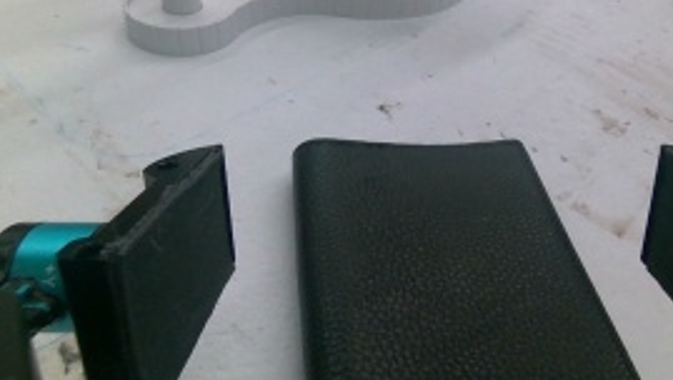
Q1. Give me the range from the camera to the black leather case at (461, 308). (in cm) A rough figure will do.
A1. ~16 cm

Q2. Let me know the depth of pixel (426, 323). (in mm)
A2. ~160 mm

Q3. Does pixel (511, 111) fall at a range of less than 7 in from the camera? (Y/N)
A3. N

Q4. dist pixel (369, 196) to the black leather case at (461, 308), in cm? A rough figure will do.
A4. ~5 cm

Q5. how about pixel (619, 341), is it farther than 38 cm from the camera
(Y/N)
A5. N

